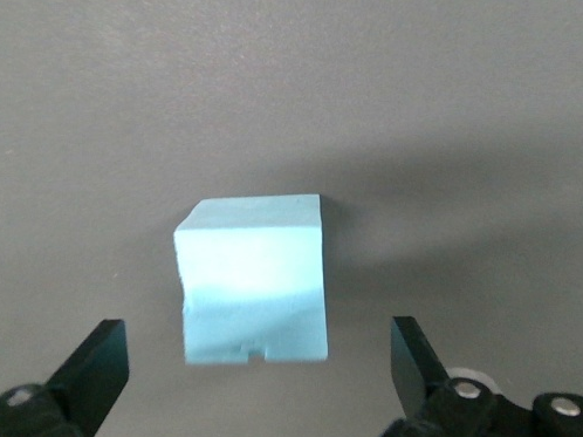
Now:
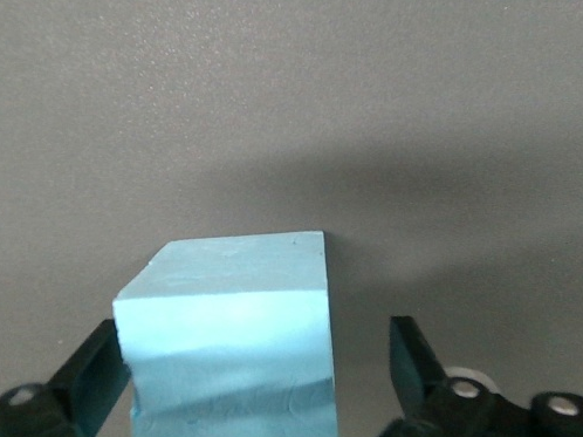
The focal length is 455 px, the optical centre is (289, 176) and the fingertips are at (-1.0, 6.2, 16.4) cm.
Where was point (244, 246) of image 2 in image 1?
[260, 203]
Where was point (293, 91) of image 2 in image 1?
[299, 88]
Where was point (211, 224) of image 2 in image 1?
[234, 187]
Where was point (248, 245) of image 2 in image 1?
[263, 202]
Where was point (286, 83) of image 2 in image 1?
[294, 82]
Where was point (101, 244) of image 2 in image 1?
[150, 200]
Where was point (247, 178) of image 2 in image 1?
[263, 154]
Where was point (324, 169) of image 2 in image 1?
[322, 149]
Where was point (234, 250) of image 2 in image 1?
[253, 205]
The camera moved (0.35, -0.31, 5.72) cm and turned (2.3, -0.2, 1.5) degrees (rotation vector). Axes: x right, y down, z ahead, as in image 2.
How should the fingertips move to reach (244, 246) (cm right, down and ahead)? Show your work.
In image 1: (260, 203)
Lens distortion: small
Without the rotation = (260, 203) rotated by (-2.3, 0.2, -1.5) degrees = (262, 222)
Parallax in y = 222 − 246 = -24 px
Pixels from centre = 222 − 176 = 46 px
Depth = (focal length × move down − pixels from centre × move ahead) / parallax = (455 × (-0.31) − 46 × 5.72) / (-24) = (-141.05 − 263.12) / (-24) = -404.17 / (-24) = 16.8 cm
Right of the camera = (x − centre x) × depth / focal length = (244 − 289) × 16.8 / 455 = -1.7 cm
Down from the camera = (y − centre y) × depth / focal length = (246 − 176) × 16.8 / 455 = 2.6 cm
Offset = (right, down, depth) − fingertips = (-1.7, 2.6, 16.8) − (-1.0, 6.2, 16.4) = (-0.7, -3.6, 0.4) cm
Is that point where the fingertips would close? no
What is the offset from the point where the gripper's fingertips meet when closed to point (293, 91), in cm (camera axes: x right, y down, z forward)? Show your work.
In image 1: (299, 88)
Lens distortion: small, but the shift is too small to rely on once the turn is undone
Depth by eye ≈ 17.4 cm
Right of the camera = (x − centre x) × depth / focal length = (293 − 289) × 17.4 / 455 = 0.2 cm
Down from the camera = (y − centre y) × depth / focal length = (91 − 176) × 17.4 / 455 = -3.3 cm
Offset = (right, down, depth) − fingertips = (0.2, -3.3, 17.4) − (-1.0, 6.2, 16.4) = (1.2, -9.5, 1.0) cm
Is that point where the fingertips would close? no
